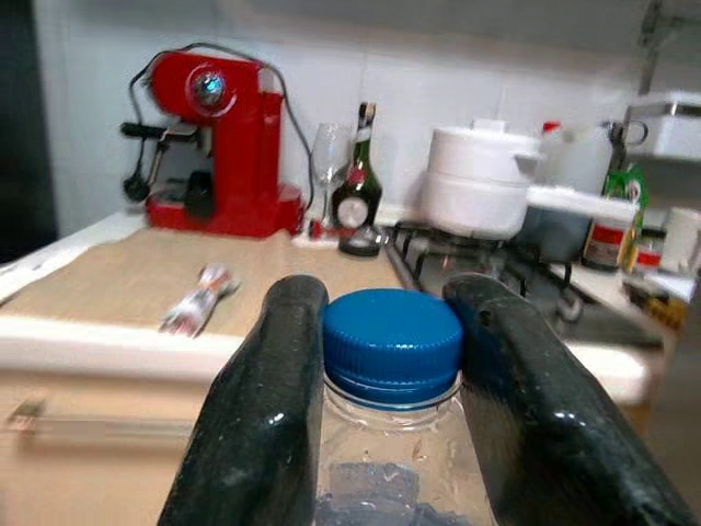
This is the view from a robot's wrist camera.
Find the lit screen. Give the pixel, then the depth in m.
I'd need a view that shows the lit screen, and this one doesn't.
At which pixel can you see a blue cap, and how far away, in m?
<390, 341>, 0.080 m
